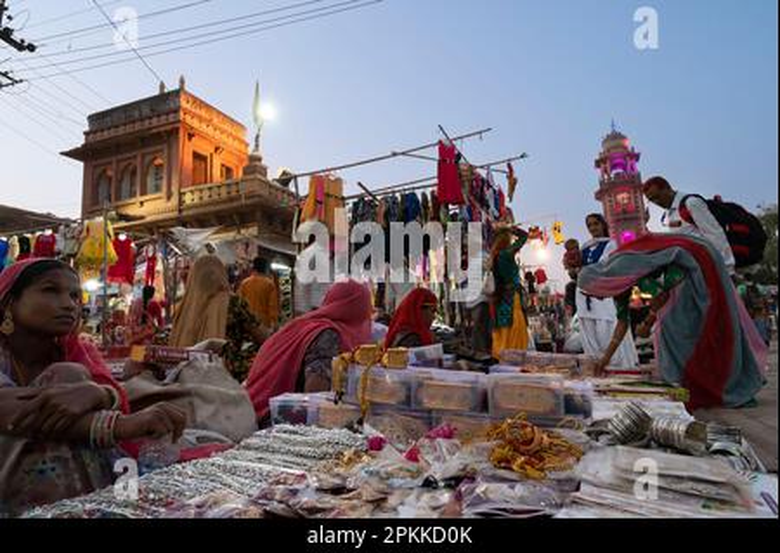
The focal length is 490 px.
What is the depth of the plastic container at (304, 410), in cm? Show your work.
Edges: (270, 400), (331, 400)
Real size ≈ 28.3 cm
Apparent size = 331 - 270 = 61 px
Distance from the camera = focal length · real size / apparent size = 490 · 28.3 / 61 = 227.3 cm
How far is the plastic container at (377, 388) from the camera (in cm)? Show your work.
Edges: (345, 382), (411, 388)
Real size ≈ 26.4 cm
Apparent size = √((411 - 345)² + (388 - 382)²) = 66 px
Distance from the camera = focal length · real size / apparent size = 490 · 26.4 / 66 = 196.0 cm
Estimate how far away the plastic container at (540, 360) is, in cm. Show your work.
Edges: (523, 359), (552, 359)
Real size ≈ 21.0 cm
Apparent size = 552 - 523 = 29 px
Distance from the camera = focal length · real size / apparent size = 490 · 21.0 / 29 = 354.8 cm
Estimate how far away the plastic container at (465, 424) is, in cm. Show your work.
Edges: (431, 415), (498, 420)
Real size ≈ 24.0 cm
Apparent size = √((498 - 431)² + (420 - 415)²) = 67 px
Distance from the camera = focal length · real size / apparent size = 490 · 24.0 / 67 = 175.5 cm
